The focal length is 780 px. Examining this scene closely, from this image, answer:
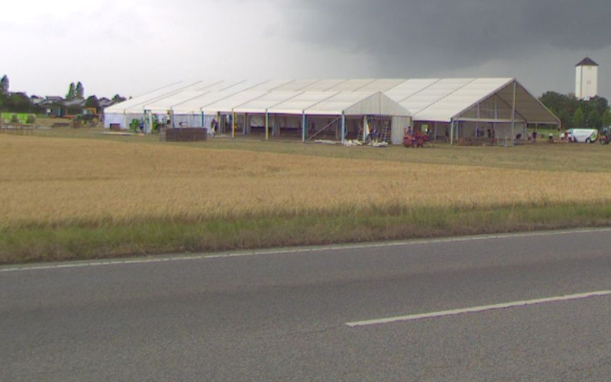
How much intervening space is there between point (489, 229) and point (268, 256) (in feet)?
13.1

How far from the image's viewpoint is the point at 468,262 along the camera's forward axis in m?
8.83

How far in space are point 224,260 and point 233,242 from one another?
1196 mm

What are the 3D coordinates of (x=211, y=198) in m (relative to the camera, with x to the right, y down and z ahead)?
(-1.77, 0.12, 14.84)

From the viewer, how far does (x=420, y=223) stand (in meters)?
11.9

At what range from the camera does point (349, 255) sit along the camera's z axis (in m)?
9.43

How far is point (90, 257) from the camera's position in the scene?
29.8ft

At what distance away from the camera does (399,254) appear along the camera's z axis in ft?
30.5

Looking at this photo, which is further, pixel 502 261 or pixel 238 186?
pixel 238 186

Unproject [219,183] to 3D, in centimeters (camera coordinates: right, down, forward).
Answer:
(-197, -18, 1802)

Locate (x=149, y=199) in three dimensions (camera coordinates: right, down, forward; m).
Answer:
(-2.81, 0.14, 14.35)

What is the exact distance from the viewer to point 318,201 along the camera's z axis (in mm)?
15128

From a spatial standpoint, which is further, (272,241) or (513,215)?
(513,215)

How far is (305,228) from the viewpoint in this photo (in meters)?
11.1

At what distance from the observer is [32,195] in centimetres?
1512

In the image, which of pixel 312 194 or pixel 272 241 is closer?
pixel 272 241

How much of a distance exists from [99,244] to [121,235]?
0.36m

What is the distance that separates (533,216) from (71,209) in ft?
25.5

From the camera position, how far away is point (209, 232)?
1040 cm

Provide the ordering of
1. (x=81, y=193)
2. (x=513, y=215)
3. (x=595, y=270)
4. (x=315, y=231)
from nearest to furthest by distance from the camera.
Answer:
1. (x=595, y=270)
2. (x=315, y=231)
3. (x=513, y=215)
4. (x=81, y=193)

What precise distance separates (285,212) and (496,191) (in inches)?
286

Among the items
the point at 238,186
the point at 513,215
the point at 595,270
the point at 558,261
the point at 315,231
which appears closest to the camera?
the point at 595,270

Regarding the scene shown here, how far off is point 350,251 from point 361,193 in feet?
22.0
